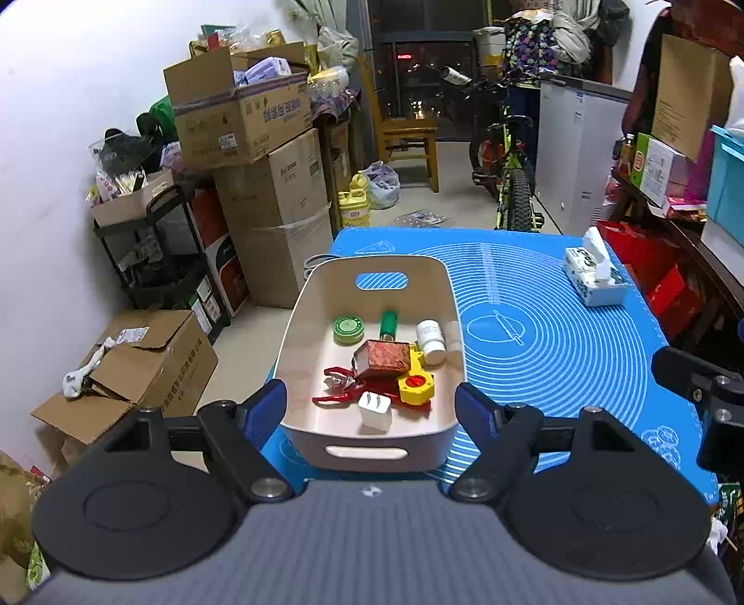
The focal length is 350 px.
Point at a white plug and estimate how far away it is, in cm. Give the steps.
Location: (375, 410)
Edge pixels: (358, 407), (392, 416)
Size in the image = √((392 - 358)² + (416 - 407)²) = 35 px
Real size ≈ 4.3 cm
Depth = focal length × real size / size in the image = 350 × 4.3 / 35 = 43.0 cm
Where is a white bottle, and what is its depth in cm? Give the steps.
Location: (430, 337)
Edge pixels: (425, 320), (437, 365)
Size in the image = √((437 - 425)² + (365 - 320)²) = 47 px
Real size ≈ 6.9 cm
Depth = focal length × real size / size in the image = 350 × 6.9 / 47 = 51.4 cm
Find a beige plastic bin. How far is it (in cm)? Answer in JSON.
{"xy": [331, 438], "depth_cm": 30.7}
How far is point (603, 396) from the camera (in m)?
0.412
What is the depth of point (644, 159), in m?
0.899
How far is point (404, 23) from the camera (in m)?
2.346
